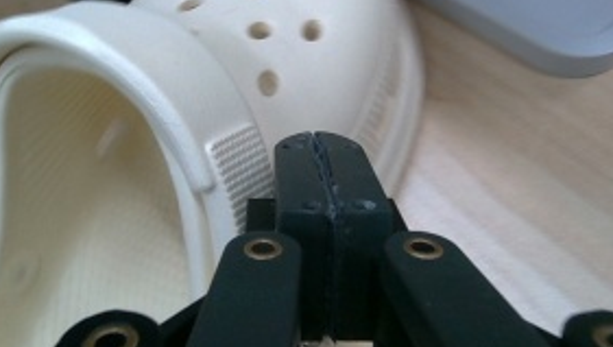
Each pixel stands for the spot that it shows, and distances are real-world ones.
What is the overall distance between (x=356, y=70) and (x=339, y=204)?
0.071 m

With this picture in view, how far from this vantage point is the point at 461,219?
17.0 cm

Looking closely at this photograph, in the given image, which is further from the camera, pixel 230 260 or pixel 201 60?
pixel 201 60

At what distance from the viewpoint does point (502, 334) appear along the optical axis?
5.7 cm

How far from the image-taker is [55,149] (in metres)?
0.144

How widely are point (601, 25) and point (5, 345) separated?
244 mm

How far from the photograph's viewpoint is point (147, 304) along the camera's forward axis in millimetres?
178

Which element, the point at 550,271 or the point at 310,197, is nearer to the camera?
the point at 310,197

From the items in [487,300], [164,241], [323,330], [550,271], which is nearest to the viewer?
[487,300]

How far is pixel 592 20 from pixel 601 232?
0.257 ft

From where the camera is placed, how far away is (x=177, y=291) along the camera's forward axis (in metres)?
0.180

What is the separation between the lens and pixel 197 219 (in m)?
0.099

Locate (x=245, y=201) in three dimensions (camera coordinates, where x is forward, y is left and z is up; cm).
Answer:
(9.6, 1.3, -0.6)

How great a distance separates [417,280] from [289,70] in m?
0.080

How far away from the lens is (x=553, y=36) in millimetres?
179

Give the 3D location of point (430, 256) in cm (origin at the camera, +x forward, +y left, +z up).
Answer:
(7.3, -1.9, -1.2)

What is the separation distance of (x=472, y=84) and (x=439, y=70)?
1.4cm

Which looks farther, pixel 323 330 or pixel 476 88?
pixel 476 88

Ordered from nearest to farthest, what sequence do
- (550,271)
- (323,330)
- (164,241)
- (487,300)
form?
(487,300)
(323,330)
(550,271)
(164,241)

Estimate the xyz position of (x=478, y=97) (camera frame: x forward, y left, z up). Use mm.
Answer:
(188, -67, 30)

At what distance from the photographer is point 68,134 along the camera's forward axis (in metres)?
0.145

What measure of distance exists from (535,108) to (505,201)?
0.040 metres

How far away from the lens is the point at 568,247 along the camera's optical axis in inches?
6.33
